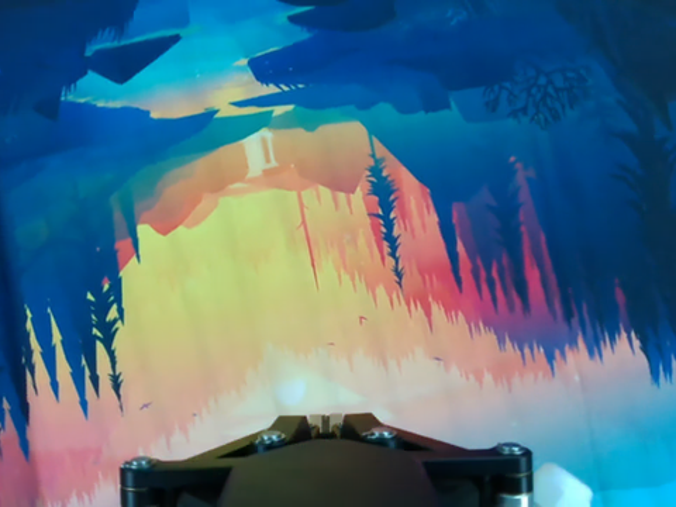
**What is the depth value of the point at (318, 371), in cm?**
About 45.1 cm from the camera.

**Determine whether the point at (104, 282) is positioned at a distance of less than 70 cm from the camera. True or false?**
True

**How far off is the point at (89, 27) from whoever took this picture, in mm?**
Around 454 mm.

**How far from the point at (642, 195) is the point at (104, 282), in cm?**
About 38.9 cm apart.

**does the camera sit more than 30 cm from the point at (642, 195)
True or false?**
True

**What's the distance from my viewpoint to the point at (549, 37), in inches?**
18.4 in.

